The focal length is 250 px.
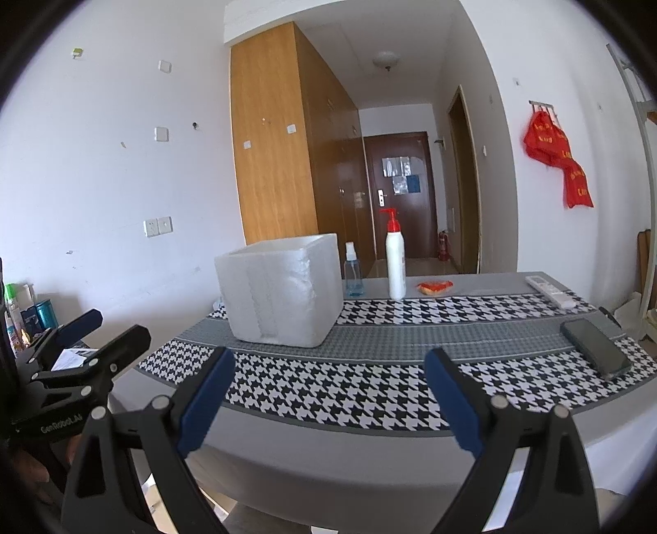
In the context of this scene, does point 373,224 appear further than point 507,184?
Yes

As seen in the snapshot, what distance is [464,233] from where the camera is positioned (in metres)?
2.609

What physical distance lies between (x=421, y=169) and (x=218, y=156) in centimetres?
311.4

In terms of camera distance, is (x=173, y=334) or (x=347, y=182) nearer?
(x=173, y=334)

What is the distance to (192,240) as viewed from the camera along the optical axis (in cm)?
132.0

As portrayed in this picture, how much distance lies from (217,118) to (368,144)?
2.818 m

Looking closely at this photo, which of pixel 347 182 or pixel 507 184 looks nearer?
pixel 507 184

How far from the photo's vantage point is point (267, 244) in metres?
0.539

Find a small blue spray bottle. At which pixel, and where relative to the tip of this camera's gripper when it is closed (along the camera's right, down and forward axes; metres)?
(353, 271), offset (0.058, -0.055, 0.461)

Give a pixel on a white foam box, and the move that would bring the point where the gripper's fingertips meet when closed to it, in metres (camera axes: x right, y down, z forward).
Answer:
[283,290], offset (-0.069, -0.020, 0.251)

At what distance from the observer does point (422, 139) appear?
130.97 inches

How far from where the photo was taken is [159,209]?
108.0cm

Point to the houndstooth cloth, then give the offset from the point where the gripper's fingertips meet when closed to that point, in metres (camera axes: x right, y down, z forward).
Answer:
(349, 386), offset (0.026, 0.100, 0.170)

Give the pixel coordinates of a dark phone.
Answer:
(596, 349)

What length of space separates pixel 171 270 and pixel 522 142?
212.6 cm

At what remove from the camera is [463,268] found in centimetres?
275.0

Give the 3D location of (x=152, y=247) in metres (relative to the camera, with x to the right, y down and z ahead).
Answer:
(-0.902, -0.165, 1.049)

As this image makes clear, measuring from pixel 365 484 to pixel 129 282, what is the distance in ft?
4.077

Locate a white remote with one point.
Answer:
[550,291]

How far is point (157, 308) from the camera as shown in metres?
1.078

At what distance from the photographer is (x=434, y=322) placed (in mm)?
422

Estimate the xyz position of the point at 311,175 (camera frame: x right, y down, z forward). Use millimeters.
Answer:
(-111, -677, 1536)
